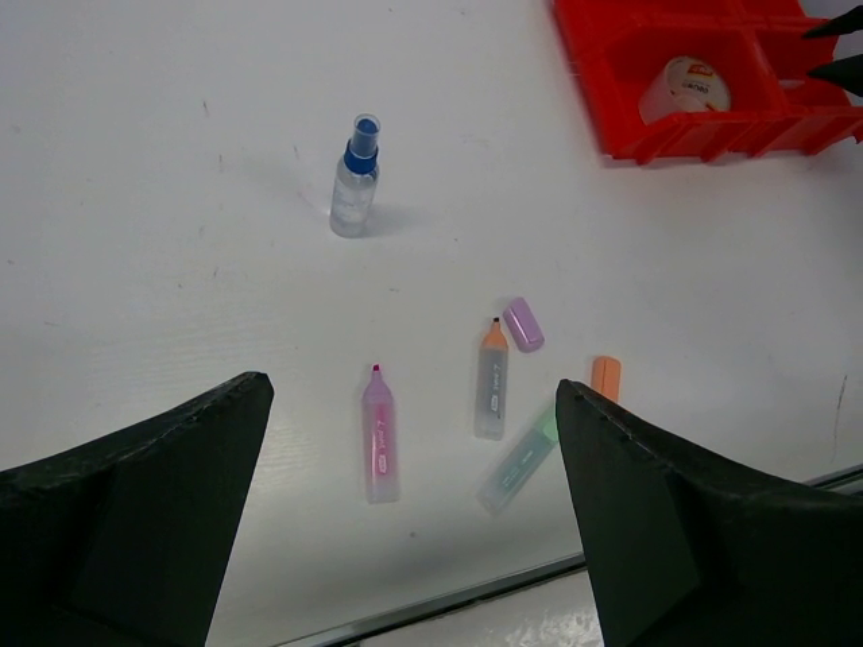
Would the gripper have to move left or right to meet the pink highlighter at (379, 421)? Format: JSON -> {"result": "left"}
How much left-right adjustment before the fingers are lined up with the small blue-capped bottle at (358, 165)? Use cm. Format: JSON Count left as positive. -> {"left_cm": 4.7}
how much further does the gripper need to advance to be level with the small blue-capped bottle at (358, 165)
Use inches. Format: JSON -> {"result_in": 9.3}
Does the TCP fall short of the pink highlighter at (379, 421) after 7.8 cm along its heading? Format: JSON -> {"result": true}
